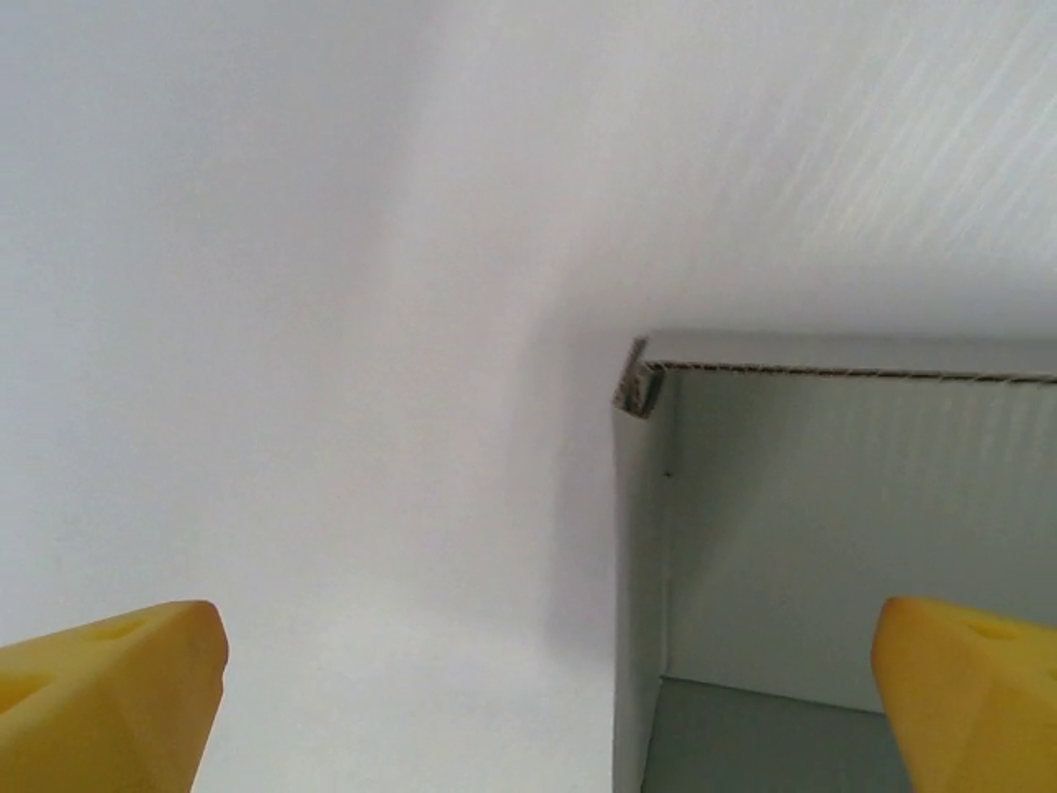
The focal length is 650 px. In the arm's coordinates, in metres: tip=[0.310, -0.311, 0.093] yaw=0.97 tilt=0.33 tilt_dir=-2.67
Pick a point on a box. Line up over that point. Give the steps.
Box: at (805, 479)
Going straight down, the gripper lands at: (623, 448)
Gap right in the picture ~ 0.042 m
Gap up in the picture ~ -0.004 m
Picture right, in the arm's axes = (cos(yaw), sin(yaw)) = (cos(0.97), sin(0.97)) = (0.565, 0.825)
Picture up, in the arm's axes = (-sin(yaw), cos(yaw)) = (-0.825, 0.565)
Move = gap right * picture right + gap up * picture up = 0.042 * (0.565, 0.825) + (-0.004) * (-0.825, 0.565) = (0.027, 0.032) m
Goal = tip + move = (0.310, -0.311) + (0.027, 0.032) = (0.337, -0.279) m
Distance to move = sqrt(0.027**2 + 0.032**2) = 0.042 m
Lined up before moving (within 0.02 m)? 0.042 >= 0.02, so no
